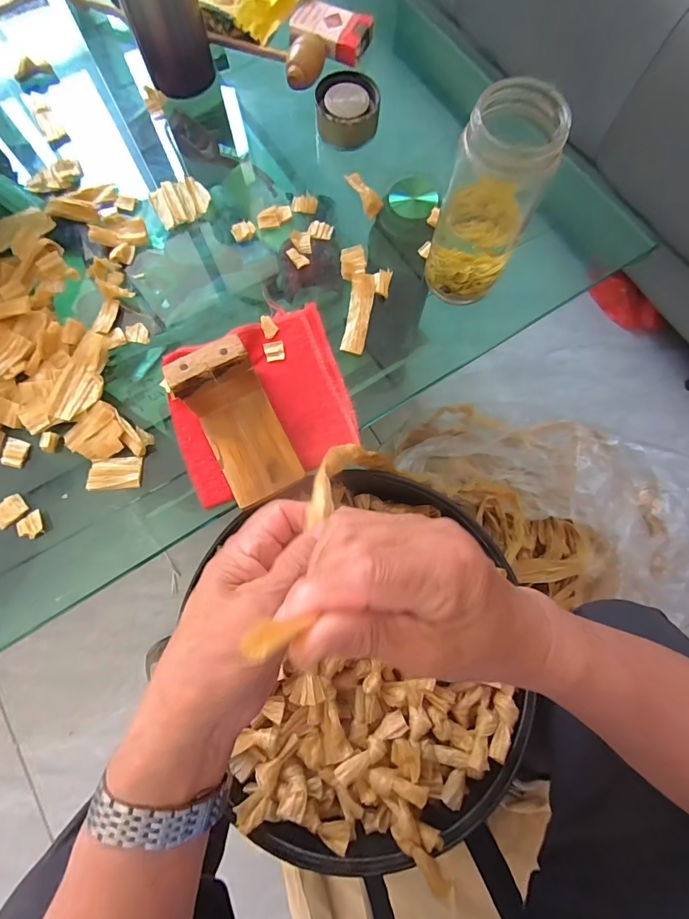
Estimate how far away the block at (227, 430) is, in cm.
32.1
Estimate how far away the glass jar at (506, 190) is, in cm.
32.6
